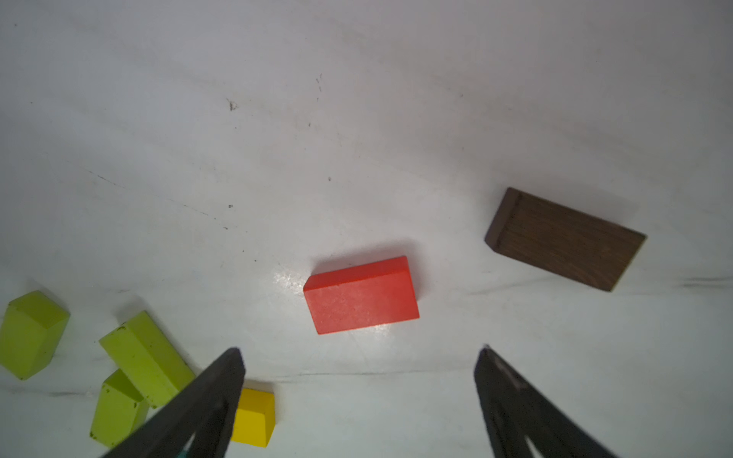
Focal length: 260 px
So is the brown block left of the fingers, or right of them?
Right.
Tool tip moves 1 inch along its heading. Still short of the brown block afterwards?
Yep.
Given the wrist camera frame, should the end effector be moved up or down to point directly at the brown block?
Up.
